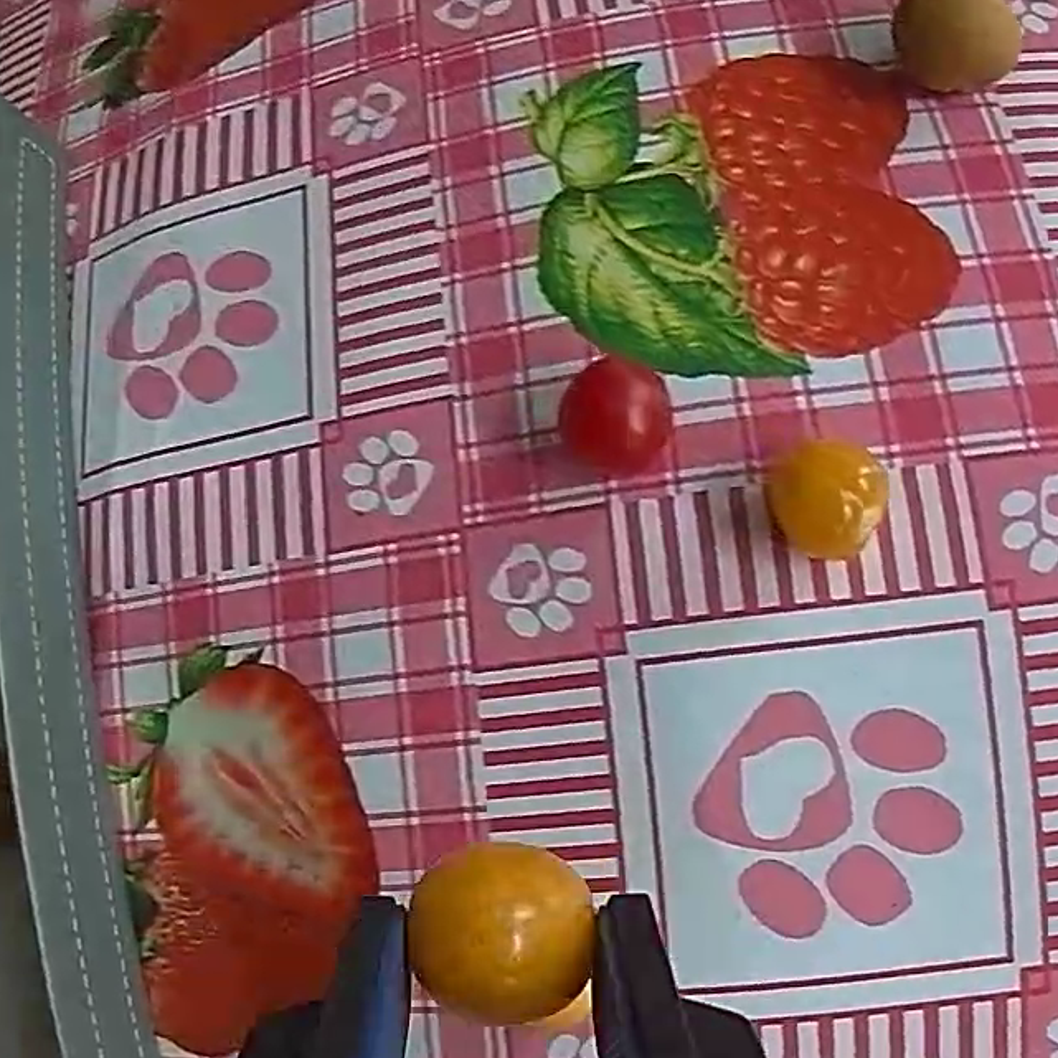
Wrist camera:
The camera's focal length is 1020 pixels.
**Question:** I'm about to grab the yellow tomato at (500,931). How wide is it?
**Answer:** 2.2cm.

**Question:** Which one is closer up, the tray at (27,474) or the strawberry tablecloth at (852,705)?
**Answer:** The strawberry tablecloth.

**Question:** How distant is the yellow tomato at (500,931) from the strawberry tablecloth at (852,705)?
**Answer:** 9.4cm.

